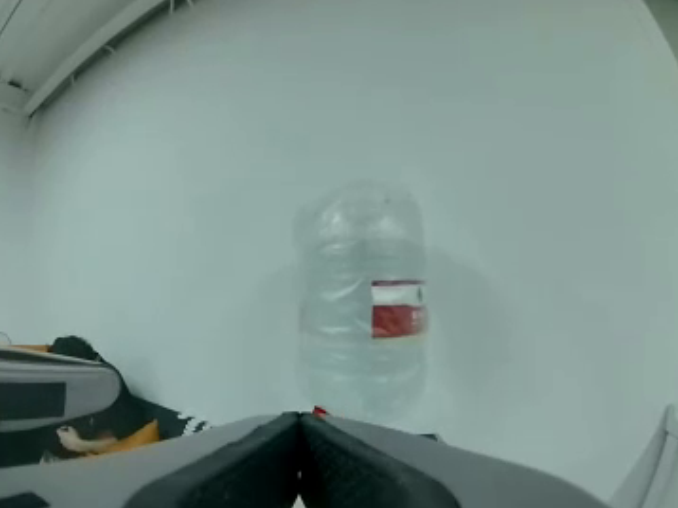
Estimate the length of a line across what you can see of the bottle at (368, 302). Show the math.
Real span ~ 24.1 cm
Endpoints: (300, 305), (426, 301)
Span in the image = sqrt((426 - 300)**2 + (305 - 301)**2) = 126 px
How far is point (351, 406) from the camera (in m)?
0.49
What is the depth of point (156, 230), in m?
1.09
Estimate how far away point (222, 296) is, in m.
0.95
